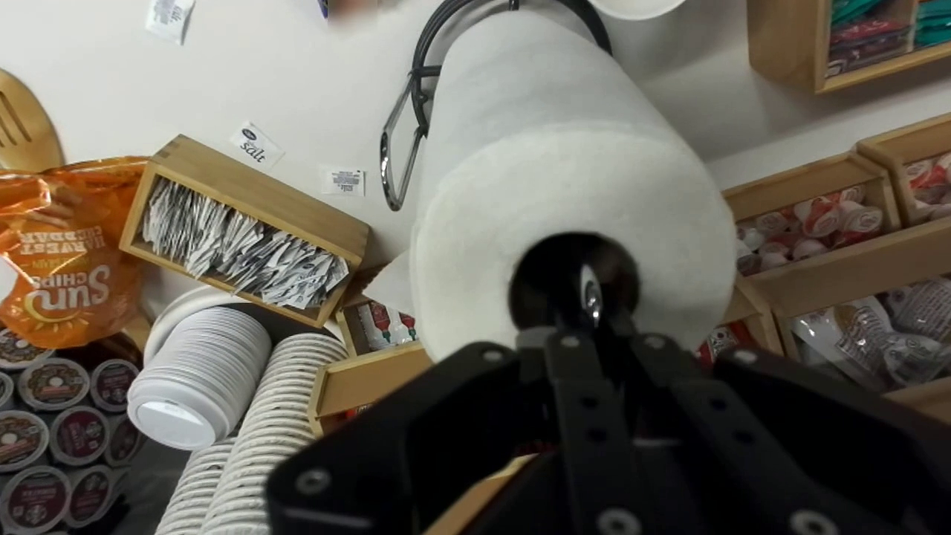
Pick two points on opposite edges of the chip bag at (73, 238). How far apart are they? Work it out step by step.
Real size: about 14.9 cm
Endpoints: (73, 166), (73, 345)
Apparent size = 345 - 166 = 179 px
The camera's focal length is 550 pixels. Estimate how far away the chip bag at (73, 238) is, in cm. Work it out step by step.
Distance from the camera = focal length * real size / apparent size = 550 * 14.9 / 179 = 45.8 cm
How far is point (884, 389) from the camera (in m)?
0.38
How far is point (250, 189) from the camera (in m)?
0.45
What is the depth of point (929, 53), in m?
0.38
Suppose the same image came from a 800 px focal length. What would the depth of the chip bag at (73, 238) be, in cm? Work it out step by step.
Distance from the camera = focal length * real size / apparent size = 800 * 14.9 / 179 = 66.6 cm
